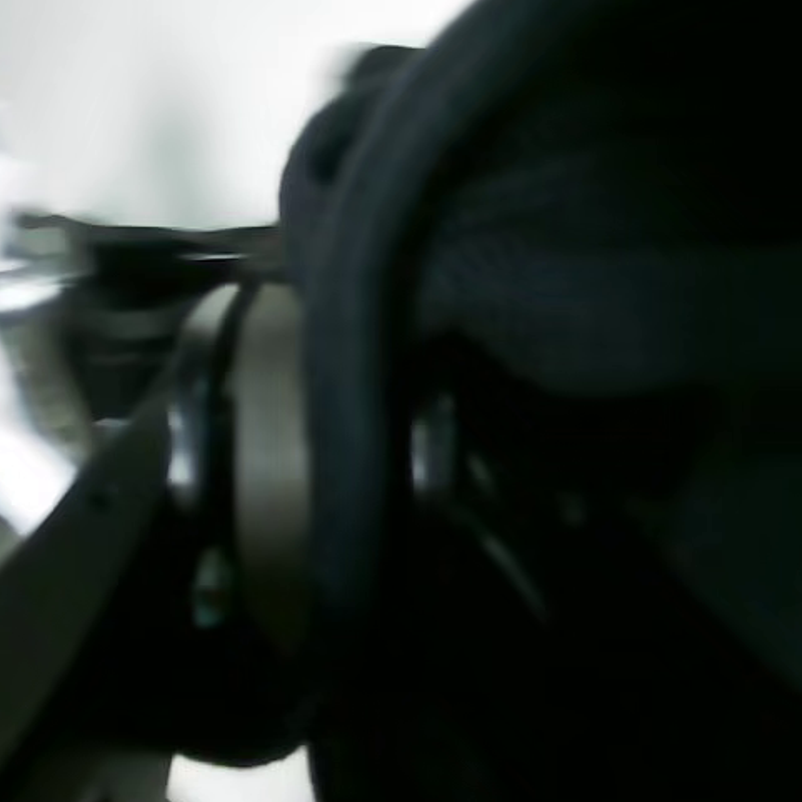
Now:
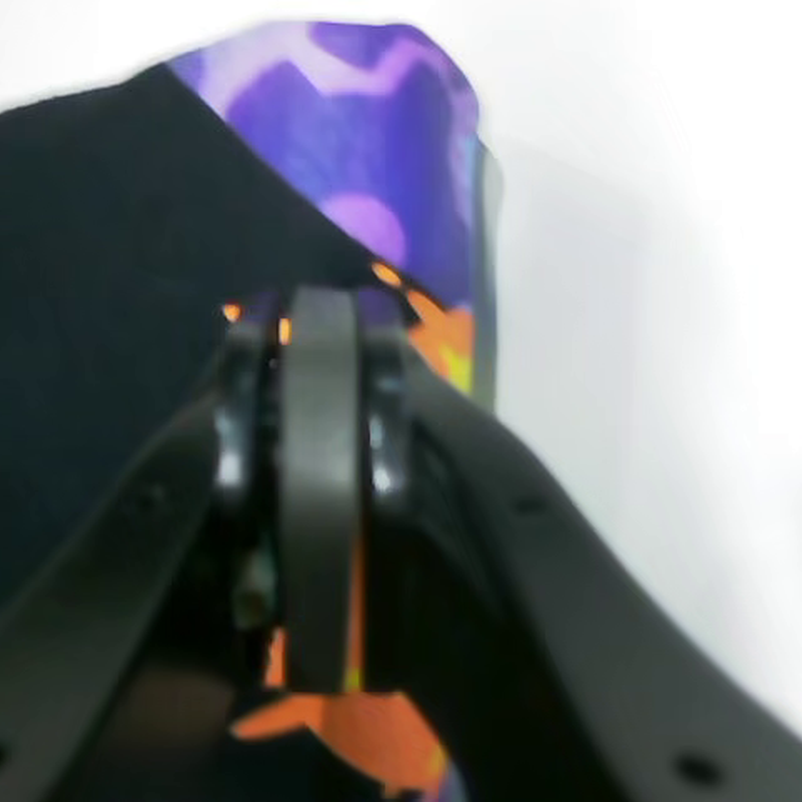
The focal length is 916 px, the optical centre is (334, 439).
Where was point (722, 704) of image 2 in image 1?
on the gripper
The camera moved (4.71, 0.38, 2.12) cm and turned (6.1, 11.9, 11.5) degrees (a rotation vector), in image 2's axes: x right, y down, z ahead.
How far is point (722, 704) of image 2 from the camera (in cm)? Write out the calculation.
Same point in image 1: it moves with the camera, so can't triangulate
Estimated depth: about 6.4 cm
